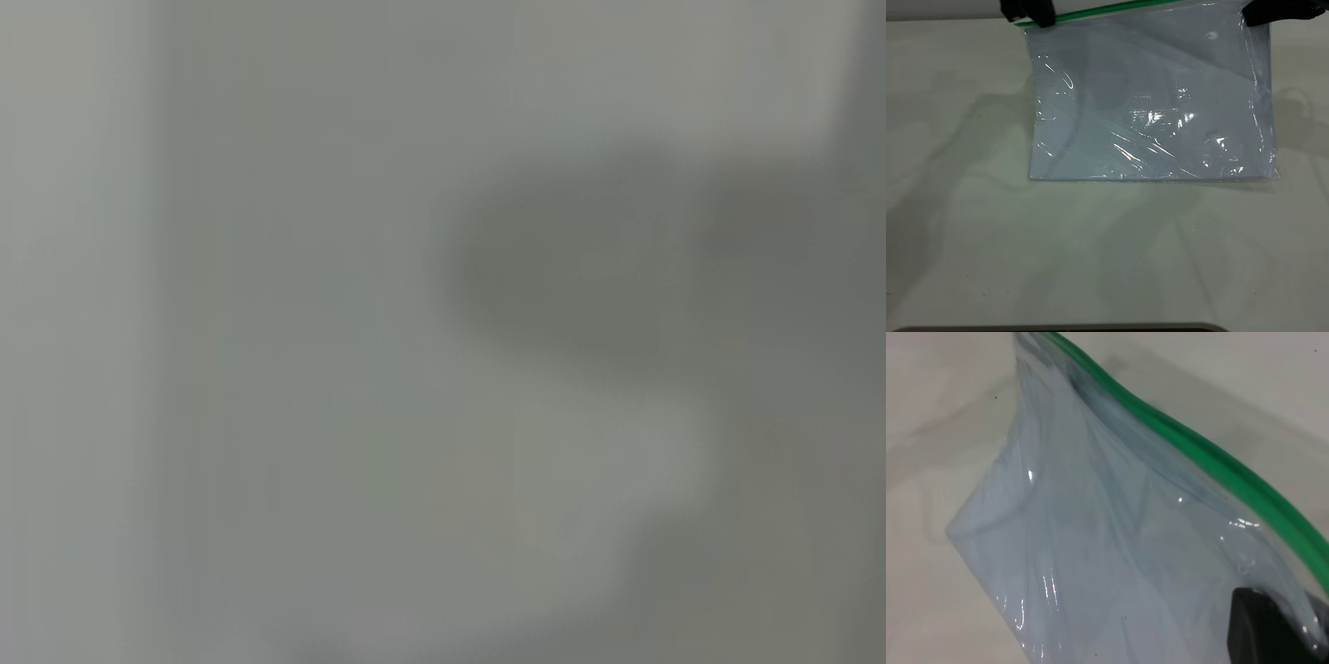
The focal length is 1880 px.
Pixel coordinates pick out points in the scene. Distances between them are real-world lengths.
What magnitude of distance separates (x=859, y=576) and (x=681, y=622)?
0.025 meters

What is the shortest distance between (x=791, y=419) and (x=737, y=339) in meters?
0.013

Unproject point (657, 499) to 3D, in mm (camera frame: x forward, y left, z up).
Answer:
(260, -29, -23)

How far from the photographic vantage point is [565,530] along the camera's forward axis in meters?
0.262

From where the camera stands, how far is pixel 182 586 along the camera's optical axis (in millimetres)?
267

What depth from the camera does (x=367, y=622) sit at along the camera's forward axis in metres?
0.267

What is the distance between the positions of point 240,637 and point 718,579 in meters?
0.068

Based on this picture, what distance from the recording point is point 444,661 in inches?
10.47

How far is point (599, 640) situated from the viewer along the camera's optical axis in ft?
0.863

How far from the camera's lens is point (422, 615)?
0.266 m

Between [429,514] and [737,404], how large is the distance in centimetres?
4.5

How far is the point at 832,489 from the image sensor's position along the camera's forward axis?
0.842 feet

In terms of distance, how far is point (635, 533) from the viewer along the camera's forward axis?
0.857 ft

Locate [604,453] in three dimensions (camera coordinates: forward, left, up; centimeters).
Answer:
(26.1, -2.2, -1.7)

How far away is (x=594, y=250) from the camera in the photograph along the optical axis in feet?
0.829

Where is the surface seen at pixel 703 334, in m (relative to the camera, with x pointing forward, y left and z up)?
(0.256, -0.035, 0.000)
